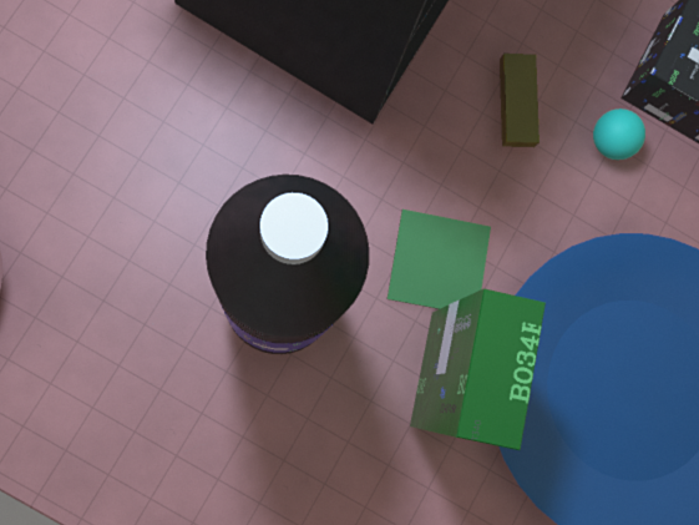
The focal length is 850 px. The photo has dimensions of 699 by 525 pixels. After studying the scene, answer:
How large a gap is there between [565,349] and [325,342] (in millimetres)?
199

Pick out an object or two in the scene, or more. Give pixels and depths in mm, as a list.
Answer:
- bottle (285, 261): 388 mm
- ball (619, 134): 695 mm
- tile (437, 260): 702 mm

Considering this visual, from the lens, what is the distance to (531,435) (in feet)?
2.229

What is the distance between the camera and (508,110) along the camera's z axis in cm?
71.6

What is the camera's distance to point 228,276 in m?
0.435

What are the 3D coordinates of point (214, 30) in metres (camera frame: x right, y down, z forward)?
(-0.112, -0.194, 0.715)

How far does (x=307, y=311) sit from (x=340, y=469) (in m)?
0.274

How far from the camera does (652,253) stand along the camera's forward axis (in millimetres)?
708

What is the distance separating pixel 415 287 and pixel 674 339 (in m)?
0.226

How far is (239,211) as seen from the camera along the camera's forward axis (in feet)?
1.425

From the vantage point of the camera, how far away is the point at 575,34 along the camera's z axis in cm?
74.8

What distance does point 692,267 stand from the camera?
71.0 cm

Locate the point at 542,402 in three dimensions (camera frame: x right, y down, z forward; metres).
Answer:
(0.158, 0.114, 0.690)

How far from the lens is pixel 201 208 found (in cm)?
69.1
